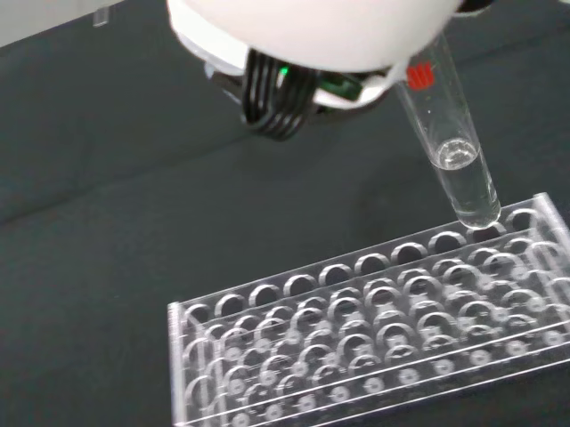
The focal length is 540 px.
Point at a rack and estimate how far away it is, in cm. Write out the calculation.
Pixel: (374, 342)
Endpoints: (350, 254), (394, 407)
Apparent size = sqrt((394 - 350)^2 + (407 - 254)^2) = 159 px
Physical size: about 10.9 cm
Distance = focal length * physical size / apparent size = 540 * 10.9 / 159 = 37.0 cm
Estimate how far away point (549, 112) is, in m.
0.452
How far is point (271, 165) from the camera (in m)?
0.505
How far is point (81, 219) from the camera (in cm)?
53.4
